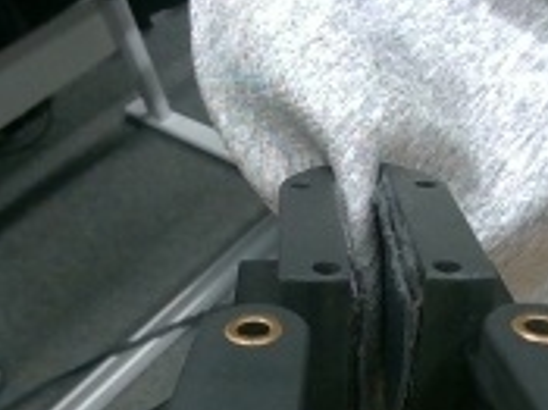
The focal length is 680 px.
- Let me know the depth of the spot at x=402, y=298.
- ~90 millimetres
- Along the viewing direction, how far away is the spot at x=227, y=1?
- ~140 millimetres
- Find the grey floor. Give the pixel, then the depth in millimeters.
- x=51, y=267, 1518 millimetres
